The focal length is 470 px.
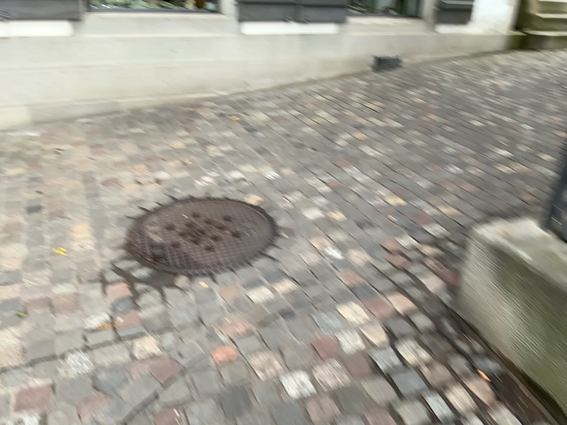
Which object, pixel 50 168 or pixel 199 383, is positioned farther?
pixel 50 168

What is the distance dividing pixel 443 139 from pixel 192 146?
1.86 meters

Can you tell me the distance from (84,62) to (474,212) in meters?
3.15

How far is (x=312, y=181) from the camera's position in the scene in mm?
2914

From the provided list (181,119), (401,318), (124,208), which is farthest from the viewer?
(181,119)

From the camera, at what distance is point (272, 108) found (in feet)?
13.5

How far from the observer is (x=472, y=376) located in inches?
64.8

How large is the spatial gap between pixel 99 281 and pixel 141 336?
41 cm

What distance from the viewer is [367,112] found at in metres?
4.08

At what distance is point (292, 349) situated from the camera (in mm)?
1713

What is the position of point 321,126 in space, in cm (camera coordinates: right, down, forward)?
(34, -69, 377)

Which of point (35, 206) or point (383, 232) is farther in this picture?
point (35, 206)

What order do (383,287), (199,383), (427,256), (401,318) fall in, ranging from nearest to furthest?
1. (199,383)
2. (401,318)
3. (383,287)
4. (427,256)

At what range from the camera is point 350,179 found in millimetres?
2945

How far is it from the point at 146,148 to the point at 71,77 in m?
1.05

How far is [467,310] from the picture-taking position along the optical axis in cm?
186

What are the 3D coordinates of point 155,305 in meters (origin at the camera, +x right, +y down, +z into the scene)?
(-0.50, 0.37, 1.89)

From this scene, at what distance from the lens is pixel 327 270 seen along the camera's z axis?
84.1 inches

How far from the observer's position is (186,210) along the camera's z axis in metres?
2.60

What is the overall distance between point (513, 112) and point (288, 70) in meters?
2.13

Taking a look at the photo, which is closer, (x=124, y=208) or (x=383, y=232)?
(x=383, y=232)

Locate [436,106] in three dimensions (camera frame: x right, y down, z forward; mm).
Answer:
(1422, -963, 4266)

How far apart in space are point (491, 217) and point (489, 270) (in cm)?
89
